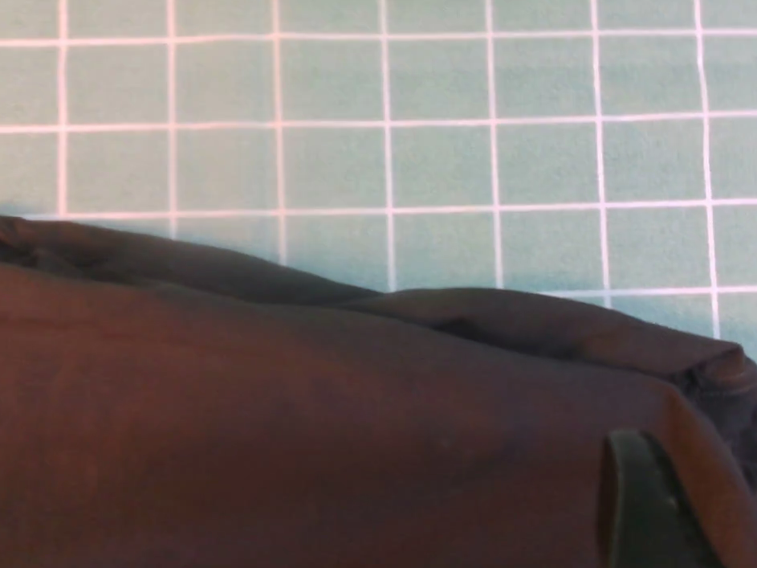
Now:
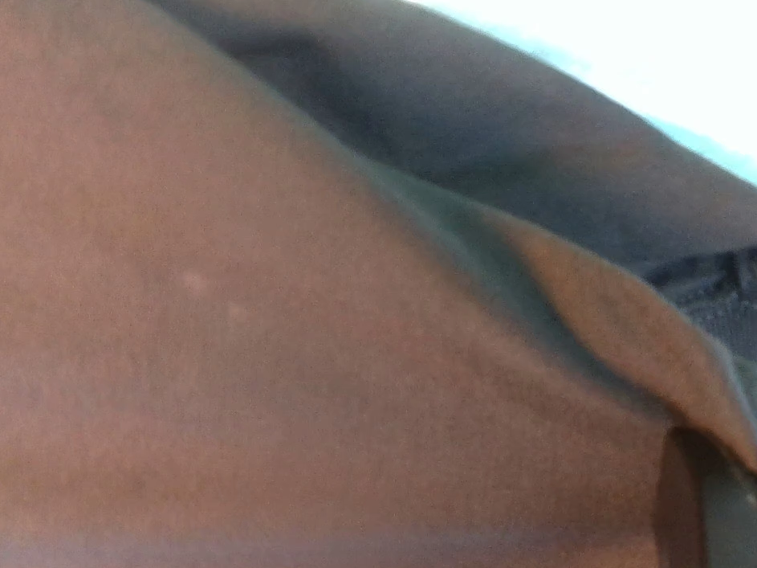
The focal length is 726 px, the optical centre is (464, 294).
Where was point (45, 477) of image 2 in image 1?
out of view
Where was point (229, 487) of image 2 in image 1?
out of view
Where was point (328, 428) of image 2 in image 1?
out of view
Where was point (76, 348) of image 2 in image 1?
out of view
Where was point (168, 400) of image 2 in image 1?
out of view
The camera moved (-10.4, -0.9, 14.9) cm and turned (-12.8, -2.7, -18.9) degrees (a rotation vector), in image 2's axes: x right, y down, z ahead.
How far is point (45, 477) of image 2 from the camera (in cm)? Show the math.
Same point in image 1: out of view, so can't triangulate
Depth ≈ 16.0 cm
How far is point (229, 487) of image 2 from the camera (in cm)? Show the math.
Same point in image 1: out of view, so can't triangulate
Depth ≈ 15.9 cm
